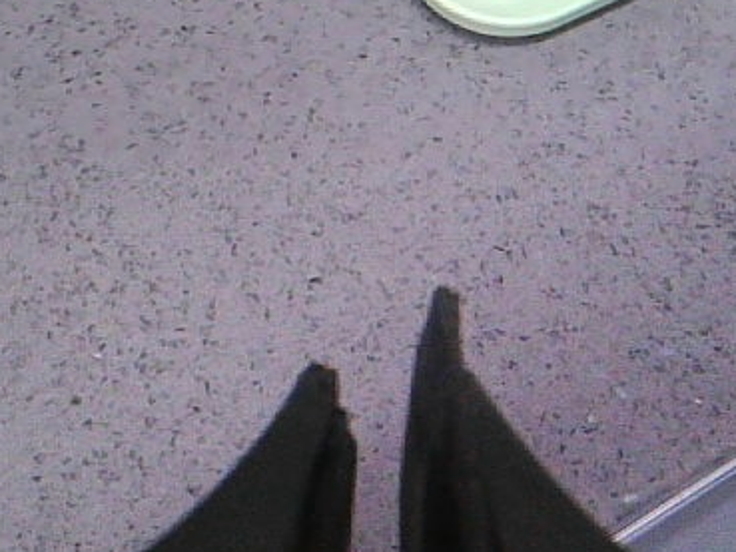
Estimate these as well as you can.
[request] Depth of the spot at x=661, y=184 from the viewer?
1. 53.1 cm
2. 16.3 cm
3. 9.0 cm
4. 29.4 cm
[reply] 4
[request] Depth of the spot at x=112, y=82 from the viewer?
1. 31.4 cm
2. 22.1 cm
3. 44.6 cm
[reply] 1
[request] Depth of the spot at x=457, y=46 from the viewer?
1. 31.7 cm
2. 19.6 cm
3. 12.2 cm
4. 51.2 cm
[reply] 1
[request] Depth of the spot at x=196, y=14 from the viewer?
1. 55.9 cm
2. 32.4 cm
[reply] 2
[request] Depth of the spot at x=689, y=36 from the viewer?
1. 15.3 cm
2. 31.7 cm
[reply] 2
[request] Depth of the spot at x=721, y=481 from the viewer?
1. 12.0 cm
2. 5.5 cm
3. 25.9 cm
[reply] 3
